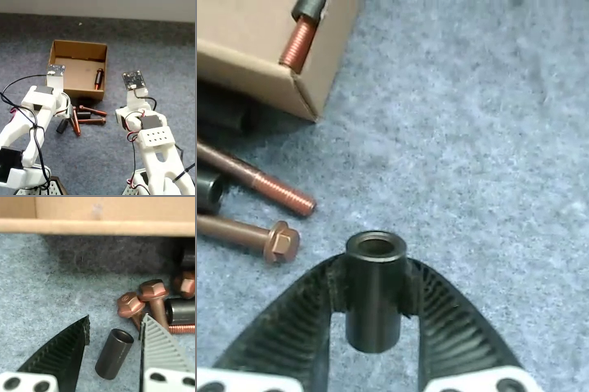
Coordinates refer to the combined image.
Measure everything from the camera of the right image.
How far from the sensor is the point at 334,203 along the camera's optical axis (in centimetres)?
17.8

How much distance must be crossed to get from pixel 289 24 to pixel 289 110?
44 mm

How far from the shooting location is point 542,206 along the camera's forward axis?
17.9cm

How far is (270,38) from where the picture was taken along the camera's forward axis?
0.183 metres

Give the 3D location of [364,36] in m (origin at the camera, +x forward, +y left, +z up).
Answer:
(0.186, 0.014, 0.080)

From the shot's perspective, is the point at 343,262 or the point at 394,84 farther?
the point at 394,84

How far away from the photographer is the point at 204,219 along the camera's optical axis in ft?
0.552

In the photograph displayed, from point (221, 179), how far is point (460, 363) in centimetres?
13.7

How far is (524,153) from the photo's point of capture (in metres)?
0.181

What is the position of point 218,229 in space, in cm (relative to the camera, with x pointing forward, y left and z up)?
(16.8, 7.9, -1.5)

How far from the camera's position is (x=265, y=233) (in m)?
0.165

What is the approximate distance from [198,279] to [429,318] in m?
0.127

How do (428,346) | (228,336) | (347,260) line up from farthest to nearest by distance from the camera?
(228,336), (347,260), (428,346)

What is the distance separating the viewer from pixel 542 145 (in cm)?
18.2

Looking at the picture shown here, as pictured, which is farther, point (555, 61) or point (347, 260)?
point (555, 61)

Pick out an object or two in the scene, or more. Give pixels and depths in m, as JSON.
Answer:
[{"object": "held sleeve", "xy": [373, 299], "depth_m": 0.113}]

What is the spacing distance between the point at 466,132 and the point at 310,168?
78 millimetres

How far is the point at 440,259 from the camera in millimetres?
176
